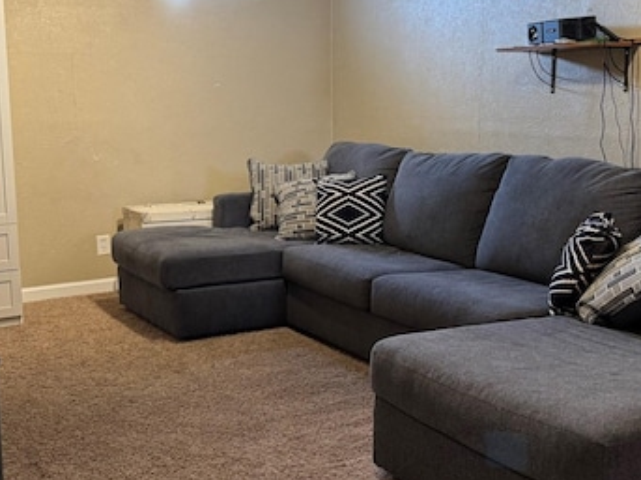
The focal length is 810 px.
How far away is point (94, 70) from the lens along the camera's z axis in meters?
5.01

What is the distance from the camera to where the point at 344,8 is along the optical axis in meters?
5.66

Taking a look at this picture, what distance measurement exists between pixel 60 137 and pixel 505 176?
2.73 m

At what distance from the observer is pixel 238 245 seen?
13.9ft

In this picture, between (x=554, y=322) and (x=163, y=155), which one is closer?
(x=554, y=322)

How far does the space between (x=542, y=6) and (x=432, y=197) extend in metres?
1.13

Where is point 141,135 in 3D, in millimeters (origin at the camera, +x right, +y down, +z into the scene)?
(-1136, -668, 5216)

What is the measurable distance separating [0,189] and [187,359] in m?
1.43

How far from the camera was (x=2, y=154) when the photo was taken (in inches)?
170

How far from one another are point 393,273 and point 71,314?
2041 mm

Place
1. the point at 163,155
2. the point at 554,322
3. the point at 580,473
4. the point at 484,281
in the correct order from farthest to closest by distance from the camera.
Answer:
the point at 163,155
the point at 484,281
the point at 554,322
the point at 580,473

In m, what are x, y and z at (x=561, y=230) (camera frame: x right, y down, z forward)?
(0.98, -0.04, 3.27)

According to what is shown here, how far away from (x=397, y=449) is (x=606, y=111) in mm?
2091

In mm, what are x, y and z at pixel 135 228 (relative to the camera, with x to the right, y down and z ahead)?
(-1093, -70, 4894)

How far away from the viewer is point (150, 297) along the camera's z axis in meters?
4.32

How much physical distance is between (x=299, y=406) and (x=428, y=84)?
2.46 m

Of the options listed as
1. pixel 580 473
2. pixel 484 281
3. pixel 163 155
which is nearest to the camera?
pixel 580 473

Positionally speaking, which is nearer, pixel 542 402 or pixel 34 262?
pixel 542 402

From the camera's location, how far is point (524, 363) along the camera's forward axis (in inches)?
89.8

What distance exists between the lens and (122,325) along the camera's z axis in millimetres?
4400

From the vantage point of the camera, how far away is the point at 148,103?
5214 mm

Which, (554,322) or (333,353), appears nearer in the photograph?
(554,322)

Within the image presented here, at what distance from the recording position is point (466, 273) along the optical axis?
3553 millimetres
